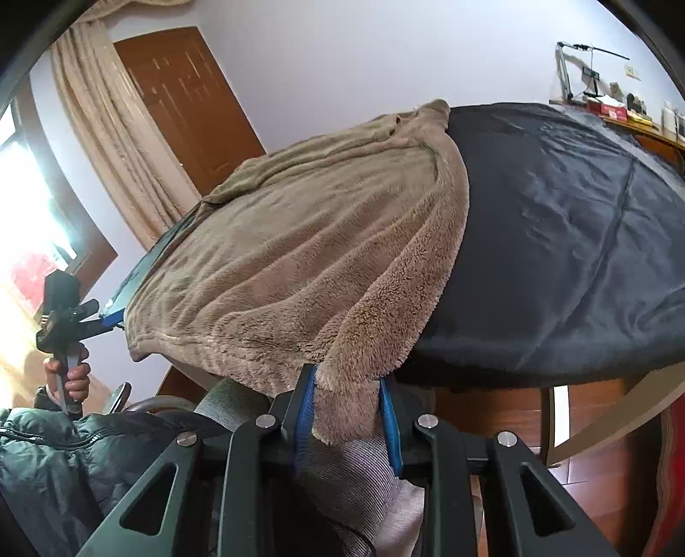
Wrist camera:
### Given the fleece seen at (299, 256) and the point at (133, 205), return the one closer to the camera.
fleece seen at (299, 256)

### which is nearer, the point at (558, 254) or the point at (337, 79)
point at (558, 254)

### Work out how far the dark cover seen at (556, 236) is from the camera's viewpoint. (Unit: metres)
0.117

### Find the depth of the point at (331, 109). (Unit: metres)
1.413

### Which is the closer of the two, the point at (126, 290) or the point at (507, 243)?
point at (507, 243)

